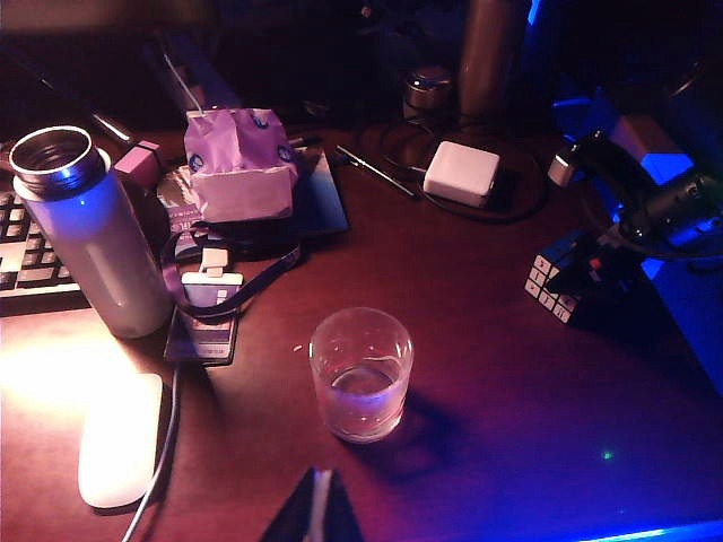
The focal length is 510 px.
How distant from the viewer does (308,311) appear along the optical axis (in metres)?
0.520

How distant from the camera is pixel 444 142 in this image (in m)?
0.654

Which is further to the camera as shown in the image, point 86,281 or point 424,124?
point 424,124

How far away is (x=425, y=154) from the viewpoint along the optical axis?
68.8cm

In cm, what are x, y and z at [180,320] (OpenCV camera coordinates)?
(-18.6, 4.7, 50.1)

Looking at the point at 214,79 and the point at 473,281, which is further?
the point at 214,79

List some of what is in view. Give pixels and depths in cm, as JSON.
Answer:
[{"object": "tissue pack", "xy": [237, 164], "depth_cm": 52.3}]

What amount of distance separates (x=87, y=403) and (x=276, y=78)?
1.748 feet

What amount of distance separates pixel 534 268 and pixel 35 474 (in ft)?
1.563

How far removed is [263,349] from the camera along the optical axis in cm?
49.0

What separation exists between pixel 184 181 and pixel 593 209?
1.636 ft

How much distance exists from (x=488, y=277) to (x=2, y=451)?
472 mm

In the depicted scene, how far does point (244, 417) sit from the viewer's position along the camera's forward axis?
0.446 meters

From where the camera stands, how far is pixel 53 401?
452 millimetres

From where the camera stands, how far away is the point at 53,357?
48.0cm

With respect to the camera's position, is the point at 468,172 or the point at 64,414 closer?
the point at 64,414

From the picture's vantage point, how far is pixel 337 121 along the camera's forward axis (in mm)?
730

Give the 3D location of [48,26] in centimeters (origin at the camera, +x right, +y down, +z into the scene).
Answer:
(-39.1, -29.8, 61.9)
